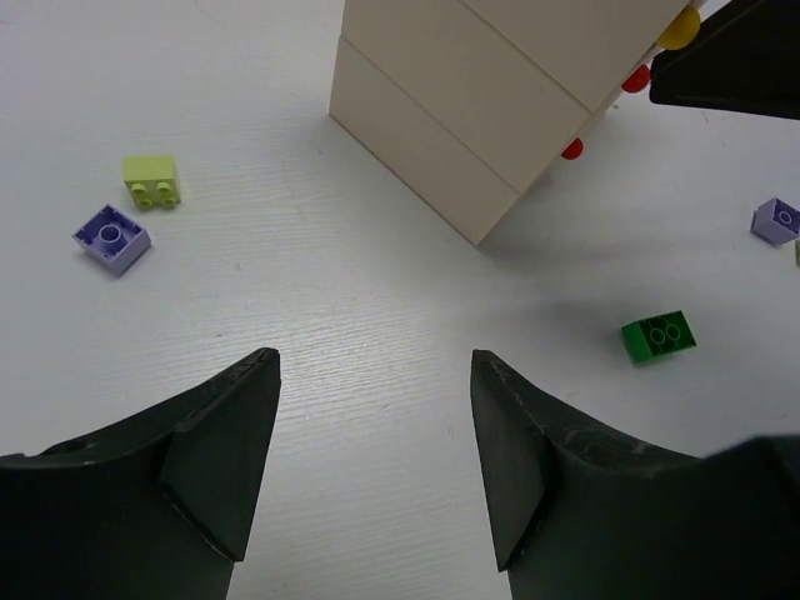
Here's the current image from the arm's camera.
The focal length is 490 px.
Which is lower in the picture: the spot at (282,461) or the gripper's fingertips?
the spot at (282,461)
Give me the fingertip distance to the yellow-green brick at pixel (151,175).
25.9 cm
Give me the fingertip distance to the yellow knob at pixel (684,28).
19.0 cm
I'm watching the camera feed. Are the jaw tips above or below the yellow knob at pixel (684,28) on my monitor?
below
